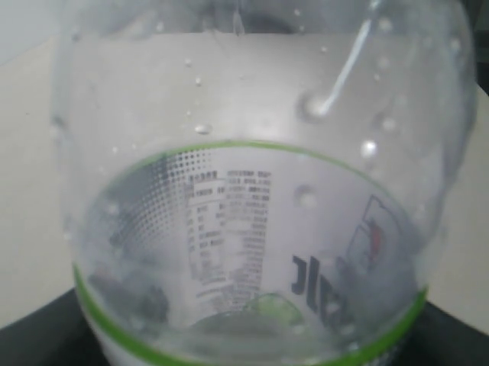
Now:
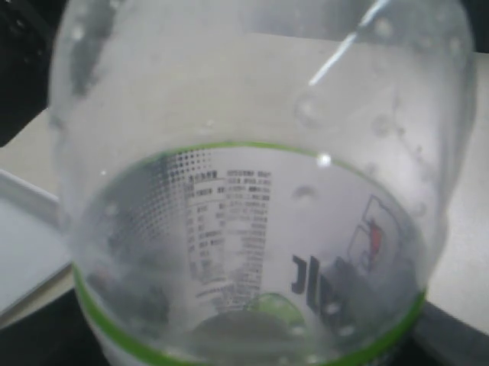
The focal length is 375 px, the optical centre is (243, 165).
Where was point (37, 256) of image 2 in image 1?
out of view
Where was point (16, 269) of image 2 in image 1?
out of view
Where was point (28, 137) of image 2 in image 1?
out of view
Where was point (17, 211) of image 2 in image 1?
out of view
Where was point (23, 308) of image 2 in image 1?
out of view
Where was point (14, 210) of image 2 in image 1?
out of view
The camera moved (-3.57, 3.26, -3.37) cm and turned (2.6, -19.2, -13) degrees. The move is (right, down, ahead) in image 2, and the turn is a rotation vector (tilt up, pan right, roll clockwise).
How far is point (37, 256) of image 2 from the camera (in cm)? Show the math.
Match in image 1: out of view, so can't triangulate
Depth ≈ 26.9 cm
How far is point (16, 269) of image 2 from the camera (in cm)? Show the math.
Match in image 1: out of view, so can't triangulate
Depth ≈ 25.9 cm
